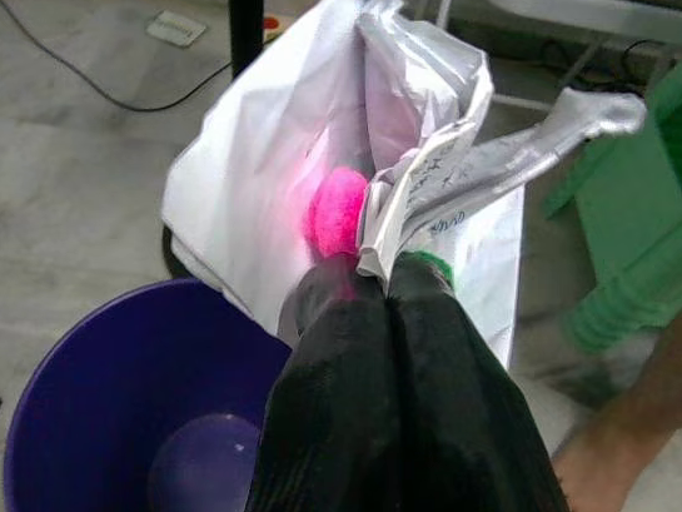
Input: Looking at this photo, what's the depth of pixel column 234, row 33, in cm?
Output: 53.5
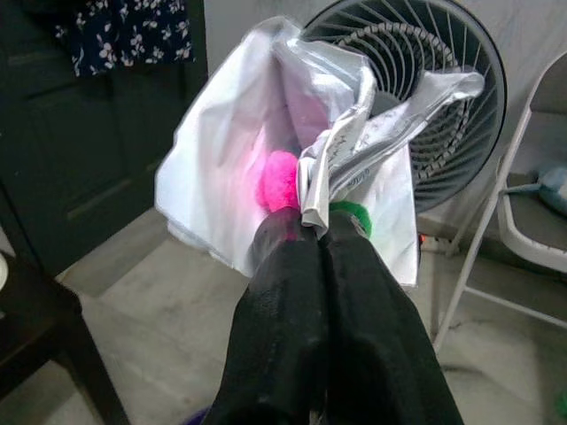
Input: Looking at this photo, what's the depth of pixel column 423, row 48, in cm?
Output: 37.6
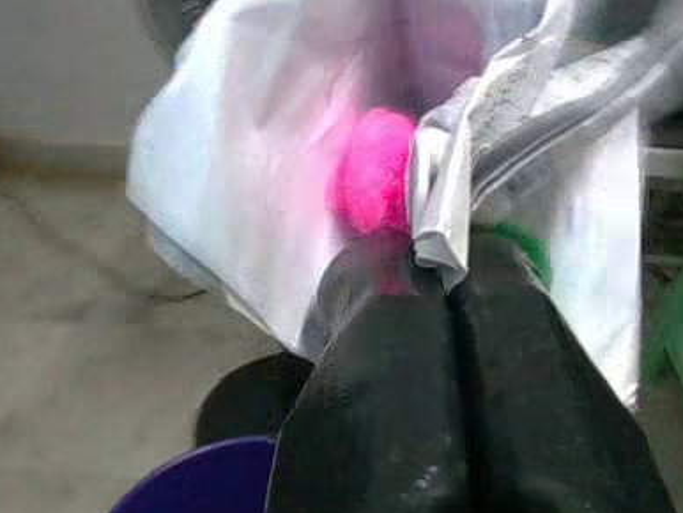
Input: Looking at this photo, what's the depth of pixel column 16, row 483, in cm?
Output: 95.1
